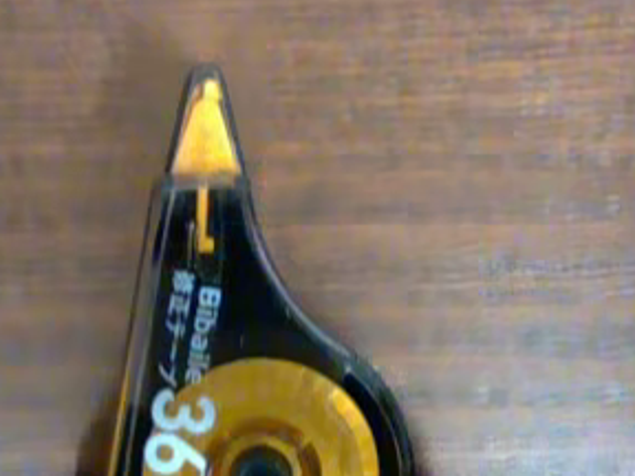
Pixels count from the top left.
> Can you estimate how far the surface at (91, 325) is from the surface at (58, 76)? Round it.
3 centimetres
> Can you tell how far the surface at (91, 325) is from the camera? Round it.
10 centimetres
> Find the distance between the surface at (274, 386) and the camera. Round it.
8 centimetres
